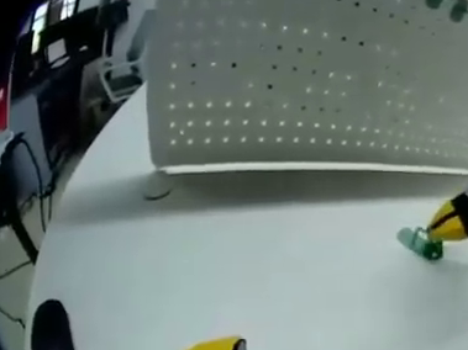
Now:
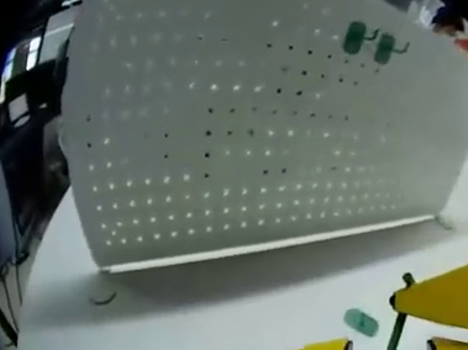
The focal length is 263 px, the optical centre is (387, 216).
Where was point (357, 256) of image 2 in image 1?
[409, 189]
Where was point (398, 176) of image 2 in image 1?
[454, 125]
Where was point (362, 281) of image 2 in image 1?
[413, 209]
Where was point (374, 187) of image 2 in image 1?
[432, 130]
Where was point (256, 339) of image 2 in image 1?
[313, 241]
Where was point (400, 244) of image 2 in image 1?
[447, 188]
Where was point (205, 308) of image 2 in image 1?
[264, 209]
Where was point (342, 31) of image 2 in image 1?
out of view
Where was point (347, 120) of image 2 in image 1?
[420, 63]
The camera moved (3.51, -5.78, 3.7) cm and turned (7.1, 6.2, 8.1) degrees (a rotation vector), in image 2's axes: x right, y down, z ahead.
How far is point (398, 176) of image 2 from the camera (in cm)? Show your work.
In image 1: (454, 125)
Lens distortion: too large to triangulate
Depth ≈ 47.3 cm
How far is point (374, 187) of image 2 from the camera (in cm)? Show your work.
In image 1: (432, 130)
Lens distortion: too large to triangulate
Depth ≈ 45.0 cm
